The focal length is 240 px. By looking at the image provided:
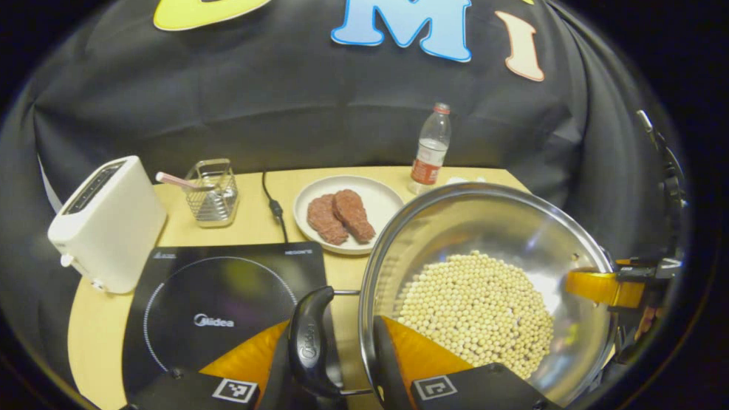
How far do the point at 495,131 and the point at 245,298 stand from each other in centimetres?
73.0

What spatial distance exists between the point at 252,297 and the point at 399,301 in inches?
6.95

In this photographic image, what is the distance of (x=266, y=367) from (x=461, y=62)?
67.0cm

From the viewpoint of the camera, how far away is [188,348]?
16.4 cm

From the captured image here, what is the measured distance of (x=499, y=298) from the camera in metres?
0.194

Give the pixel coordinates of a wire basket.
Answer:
[212,193]

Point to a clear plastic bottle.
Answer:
[430, 152]

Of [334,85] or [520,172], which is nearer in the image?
[334,85]

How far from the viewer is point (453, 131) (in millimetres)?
564

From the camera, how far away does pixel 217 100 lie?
386 millimetres

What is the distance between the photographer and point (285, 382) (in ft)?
0.233

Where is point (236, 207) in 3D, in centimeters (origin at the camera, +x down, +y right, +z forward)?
(0.3, -25.9, 43.0)

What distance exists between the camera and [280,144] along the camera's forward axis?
1.664 feet

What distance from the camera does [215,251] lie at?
28.7 cm

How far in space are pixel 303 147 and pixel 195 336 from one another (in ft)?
1.583

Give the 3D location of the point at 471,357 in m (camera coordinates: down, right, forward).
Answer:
(0.147, 0.102, 0.151)

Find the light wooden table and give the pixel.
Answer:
(95, 318)

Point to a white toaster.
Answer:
(105,221)

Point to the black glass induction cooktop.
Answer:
(213, 311)

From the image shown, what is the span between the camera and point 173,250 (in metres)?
0.275

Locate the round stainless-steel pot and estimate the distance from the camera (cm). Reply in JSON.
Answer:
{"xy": [487, 244], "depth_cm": 24.2}

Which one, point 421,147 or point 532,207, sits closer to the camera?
point 532,207
